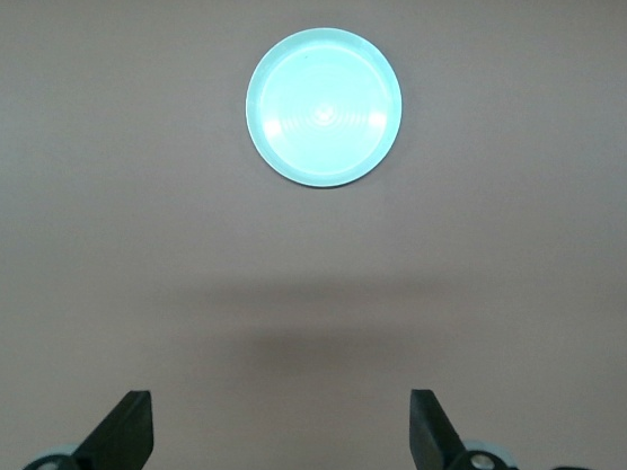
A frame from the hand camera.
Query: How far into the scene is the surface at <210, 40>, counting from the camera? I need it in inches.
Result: 20.2 inches
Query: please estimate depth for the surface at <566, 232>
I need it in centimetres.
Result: 53.3 centimetres
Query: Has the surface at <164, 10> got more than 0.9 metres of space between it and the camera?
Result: No
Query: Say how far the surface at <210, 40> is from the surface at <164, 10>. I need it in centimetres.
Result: 6.4 centimetres
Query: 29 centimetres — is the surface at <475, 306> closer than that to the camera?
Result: No
